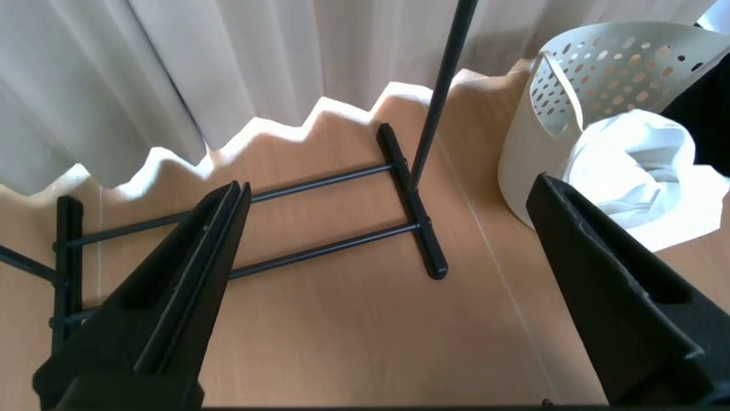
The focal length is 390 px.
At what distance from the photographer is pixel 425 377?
0.74m

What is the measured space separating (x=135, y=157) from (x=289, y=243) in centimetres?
42.5

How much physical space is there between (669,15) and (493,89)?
1.638 feet

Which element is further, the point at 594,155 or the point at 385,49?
the point at 385,49

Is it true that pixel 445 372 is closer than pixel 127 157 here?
Yes

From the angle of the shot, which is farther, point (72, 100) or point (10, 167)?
point (10, 167)

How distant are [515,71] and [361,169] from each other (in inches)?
20.77

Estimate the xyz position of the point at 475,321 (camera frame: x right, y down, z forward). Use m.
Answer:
(0.227, 0.238, 0.794)

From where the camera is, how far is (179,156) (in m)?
0.92

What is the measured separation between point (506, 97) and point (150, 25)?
87.9 cm

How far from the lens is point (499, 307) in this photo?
2.653 ft

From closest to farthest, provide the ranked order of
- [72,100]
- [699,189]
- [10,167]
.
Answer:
[699,189]
[72,100]
[10,167]

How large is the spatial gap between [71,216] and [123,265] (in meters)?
0.17

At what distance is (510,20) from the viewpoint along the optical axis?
36.09 inches

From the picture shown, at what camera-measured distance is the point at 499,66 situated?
1.05 metres

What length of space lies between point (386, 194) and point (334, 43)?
1.169 ft

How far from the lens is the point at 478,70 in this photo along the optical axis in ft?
3.45

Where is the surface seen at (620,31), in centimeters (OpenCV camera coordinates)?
(50.9, -34.6, 77.3)

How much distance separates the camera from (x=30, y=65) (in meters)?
0.63

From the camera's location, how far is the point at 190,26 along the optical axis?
2.208 feet

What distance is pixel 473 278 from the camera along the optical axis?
0.84 meters

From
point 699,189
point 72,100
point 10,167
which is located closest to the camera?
point 699,189

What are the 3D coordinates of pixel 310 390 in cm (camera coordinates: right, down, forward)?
(-10.2, 34.9, 72.6)
